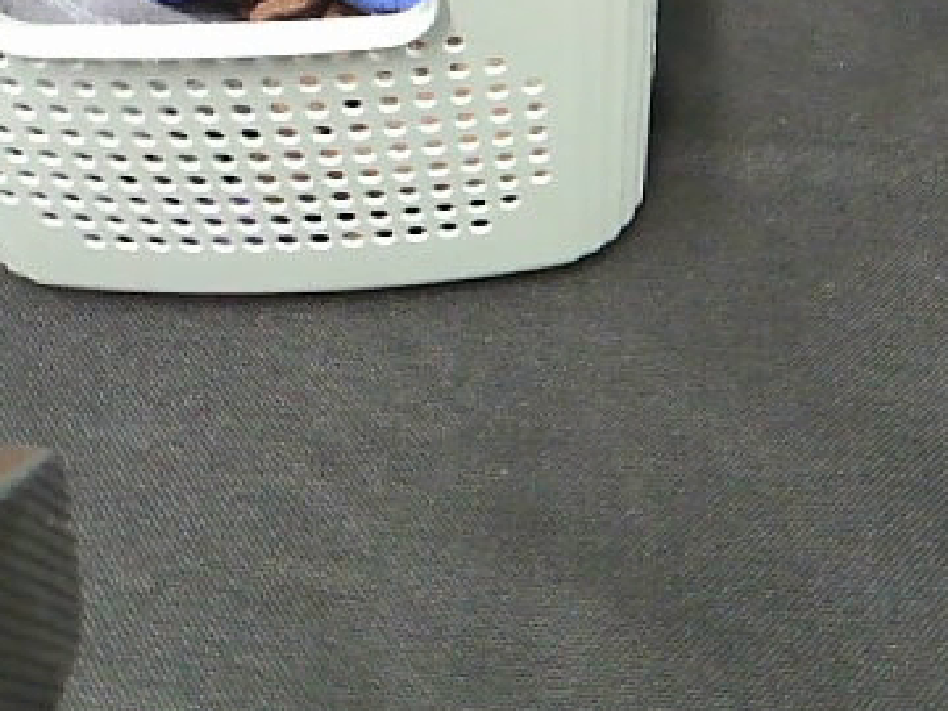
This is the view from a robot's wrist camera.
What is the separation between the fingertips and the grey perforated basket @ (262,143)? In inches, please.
About 10.8 inches.
